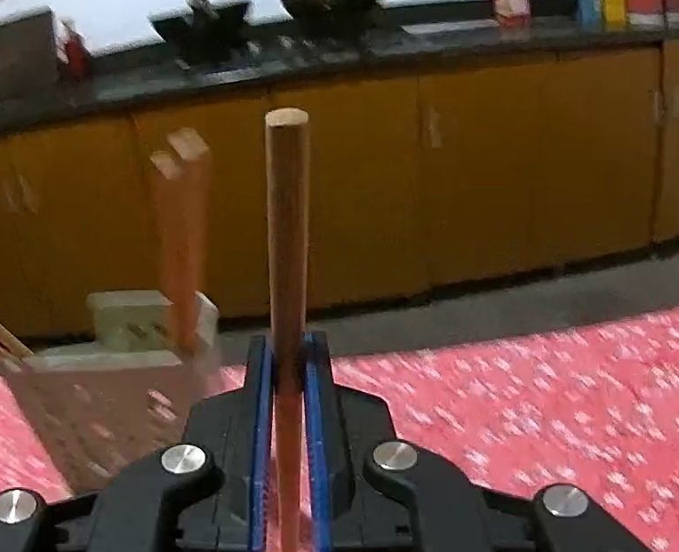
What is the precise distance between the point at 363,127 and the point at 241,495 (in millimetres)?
1370

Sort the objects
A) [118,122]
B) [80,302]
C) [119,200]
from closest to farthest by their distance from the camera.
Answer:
[118,122] → [119,200] → [80,302]

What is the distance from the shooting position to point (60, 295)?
59.80 inches

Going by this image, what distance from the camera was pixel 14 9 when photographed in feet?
5.192

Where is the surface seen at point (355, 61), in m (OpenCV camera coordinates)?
(0.047, -0.531, 1.296)

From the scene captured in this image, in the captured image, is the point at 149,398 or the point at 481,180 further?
the point at 481,180

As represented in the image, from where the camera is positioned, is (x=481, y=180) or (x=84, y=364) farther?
(x=481, y=180)

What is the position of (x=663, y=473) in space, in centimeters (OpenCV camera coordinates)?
(22.9, 14.4, 32.1)

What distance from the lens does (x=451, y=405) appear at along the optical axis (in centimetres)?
42.1

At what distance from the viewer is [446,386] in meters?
0.442

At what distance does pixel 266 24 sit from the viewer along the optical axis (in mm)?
1726

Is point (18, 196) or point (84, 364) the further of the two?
point (18, 196)

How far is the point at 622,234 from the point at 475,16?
91.2 centimetres

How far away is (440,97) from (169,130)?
0.710 metres

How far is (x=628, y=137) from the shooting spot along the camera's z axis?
4.787 ft

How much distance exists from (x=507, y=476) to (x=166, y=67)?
159.4 cm

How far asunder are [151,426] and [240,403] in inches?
9.12

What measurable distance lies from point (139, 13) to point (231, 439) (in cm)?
195.0

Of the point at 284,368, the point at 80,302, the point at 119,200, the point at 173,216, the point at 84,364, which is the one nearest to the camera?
the point at 284,368

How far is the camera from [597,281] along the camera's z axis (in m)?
1.635

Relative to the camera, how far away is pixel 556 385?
42.3 cm

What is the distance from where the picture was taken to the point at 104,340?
0.329 metres

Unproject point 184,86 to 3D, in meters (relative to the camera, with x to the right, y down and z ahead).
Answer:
(-0.385, -0.470, 1.274)
